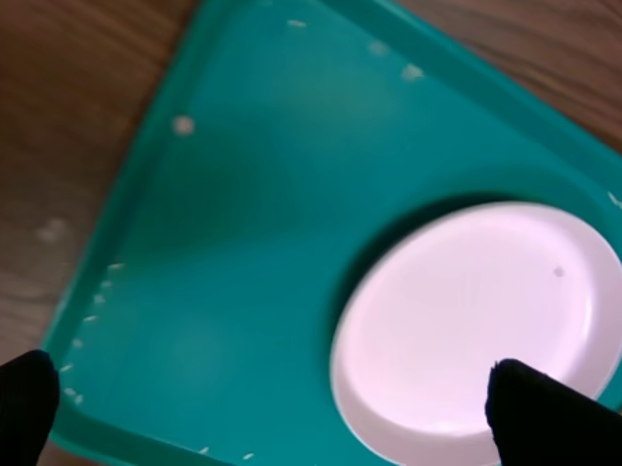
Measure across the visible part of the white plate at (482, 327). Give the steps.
Actual size ≈ 18.8 cm
Edge pixels: (343, 419), (610, 247)
Size in the image = √((610 − 343)² + (419 − 247)²) = 318 px
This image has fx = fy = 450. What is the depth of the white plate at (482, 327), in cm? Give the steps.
Depth = focal length × actual size / size in the image = 450 × 18.8 / 318 = 26.6 cm
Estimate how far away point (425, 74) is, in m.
0.235
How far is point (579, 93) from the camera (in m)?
0.252
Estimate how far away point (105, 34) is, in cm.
21.4
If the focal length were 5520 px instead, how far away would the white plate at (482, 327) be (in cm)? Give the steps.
Depth = focal length × actual size / size in the image = 5520 × 18.8 / 318 = 326.3 cm
